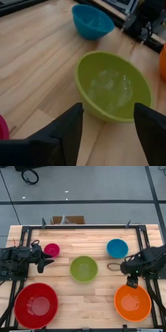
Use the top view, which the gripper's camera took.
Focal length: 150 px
Q: What forward distance along the approach axis separates the fingertips from the green bowl at (112, 87)? In inches, please. Tell me briefly.
A: About 10.6in.
Q: Verify: TCP axis passes within 2in of the green bowl at (112, 87).
A: No
